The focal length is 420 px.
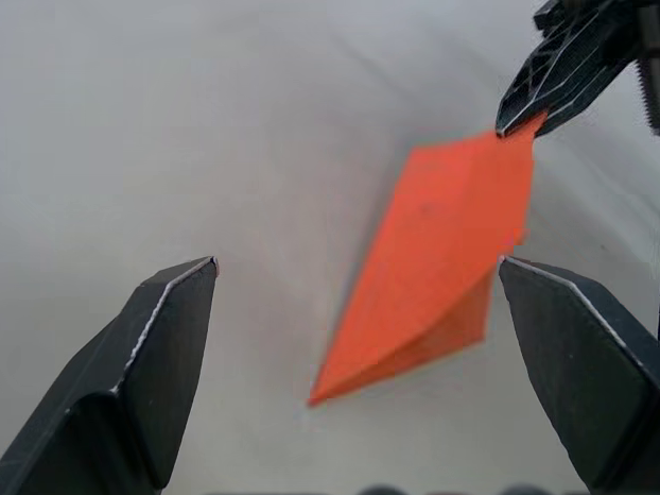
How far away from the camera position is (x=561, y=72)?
176 mm

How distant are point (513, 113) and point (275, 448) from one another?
0.556ft

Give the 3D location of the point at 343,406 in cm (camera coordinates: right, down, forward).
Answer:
(0.5, 6.0, 16.0)

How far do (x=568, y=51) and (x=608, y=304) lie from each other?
0.15 m

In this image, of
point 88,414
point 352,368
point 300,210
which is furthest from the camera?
point 300,210

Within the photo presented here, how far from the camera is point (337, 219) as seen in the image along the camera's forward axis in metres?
0.21

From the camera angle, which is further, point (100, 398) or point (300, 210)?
point (300, 210)

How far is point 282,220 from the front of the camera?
0.20m

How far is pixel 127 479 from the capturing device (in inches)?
2.46

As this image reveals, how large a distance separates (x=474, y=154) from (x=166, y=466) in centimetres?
18.0

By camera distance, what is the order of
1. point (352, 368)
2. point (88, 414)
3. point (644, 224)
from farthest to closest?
point (644, 224) → point (352, 368) → point (88, 414)

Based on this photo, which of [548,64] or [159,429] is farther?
[548,64]

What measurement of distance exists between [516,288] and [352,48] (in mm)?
252

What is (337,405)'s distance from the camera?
159 millimetres

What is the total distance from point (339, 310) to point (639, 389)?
5.09 inches

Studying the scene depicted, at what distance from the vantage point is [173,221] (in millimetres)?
174

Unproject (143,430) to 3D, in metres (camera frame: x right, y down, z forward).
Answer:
(-0.028, 0.028, 0.063)

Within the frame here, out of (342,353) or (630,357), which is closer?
(630,357)

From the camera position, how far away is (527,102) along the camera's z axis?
0.18 metres

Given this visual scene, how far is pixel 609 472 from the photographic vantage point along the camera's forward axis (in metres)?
0.07

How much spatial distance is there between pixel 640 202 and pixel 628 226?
0.04 meters

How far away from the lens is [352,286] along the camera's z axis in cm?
19.1

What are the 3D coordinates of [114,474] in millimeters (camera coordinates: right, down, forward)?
(-31, 33, 60)
